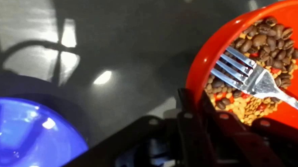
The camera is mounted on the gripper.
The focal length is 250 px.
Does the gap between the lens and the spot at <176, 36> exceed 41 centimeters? No
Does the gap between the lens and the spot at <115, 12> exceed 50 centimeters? No
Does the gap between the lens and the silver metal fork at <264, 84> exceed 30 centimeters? No
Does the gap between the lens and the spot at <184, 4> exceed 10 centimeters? Yes
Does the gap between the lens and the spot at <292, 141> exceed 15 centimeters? No
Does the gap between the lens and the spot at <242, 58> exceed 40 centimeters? No
